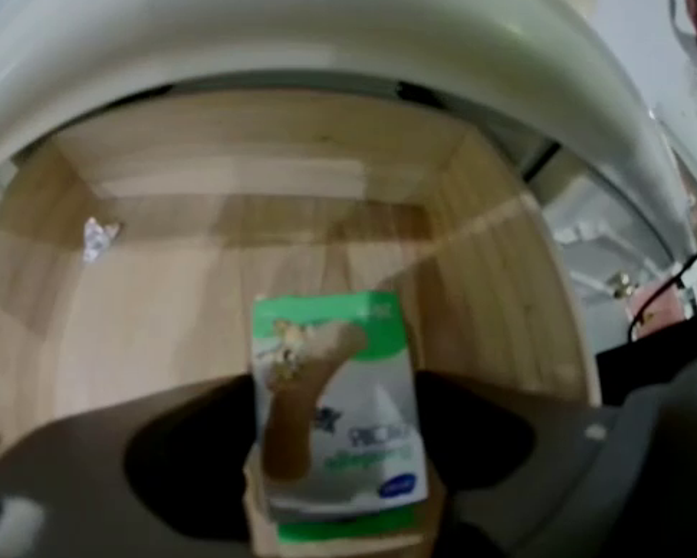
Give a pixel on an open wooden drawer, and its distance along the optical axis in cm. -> 176,334, 9.9 centimetres
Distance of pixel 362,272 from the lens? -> around 13.4 centimetres
